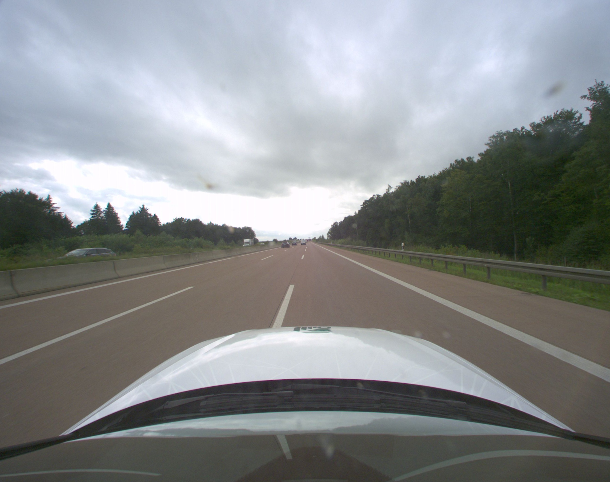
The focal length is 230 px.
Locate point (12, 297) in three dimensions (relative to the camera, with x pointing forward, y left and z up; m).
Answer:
(6.66, 8.66, -1.67)

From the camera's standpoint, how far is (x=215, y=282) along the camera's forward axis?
28.5 feet

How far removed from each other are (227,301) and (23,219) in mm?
95940

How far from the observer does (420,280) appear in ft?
27.6

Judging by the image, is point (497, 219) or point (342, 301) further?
point (497, 219)

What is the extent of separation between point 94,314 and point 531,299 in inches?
405

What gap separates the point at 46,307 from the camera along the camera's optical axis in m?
5.64

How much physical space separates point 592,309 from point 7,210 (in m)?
96.2

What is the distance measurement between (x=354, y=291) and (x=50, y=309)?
25.1 ft

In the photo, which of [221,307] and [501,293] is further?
[501,293]

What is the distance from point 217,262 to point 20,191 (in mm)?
88932

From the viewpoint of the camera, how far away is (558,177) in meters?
43.1

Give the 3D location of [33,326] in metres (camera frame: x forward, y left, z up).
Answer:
(4.31, 5.22, -1.62)

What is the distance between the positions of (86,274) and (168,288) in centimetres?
429

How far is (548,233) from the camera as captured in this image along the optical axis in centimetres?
4262

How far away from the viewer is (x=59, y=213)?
7644cm

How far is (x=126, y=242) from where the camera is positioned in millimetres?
68018

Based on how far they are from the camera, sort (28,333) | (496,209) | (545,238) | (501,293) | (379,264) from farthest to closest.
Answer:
(496,209), (545,238), (379,264), (501,293), (28,333)

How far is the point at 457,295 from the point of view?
6.20 meters

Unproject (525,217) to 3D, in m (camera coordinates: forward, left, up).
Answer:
(45.50, -43.07, 4.31)

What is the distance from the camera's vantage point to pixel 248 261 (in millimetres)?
18484

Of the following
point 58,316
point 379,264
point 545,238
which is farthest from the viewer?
point 545,238

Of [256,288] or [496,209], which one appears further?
[496,209]
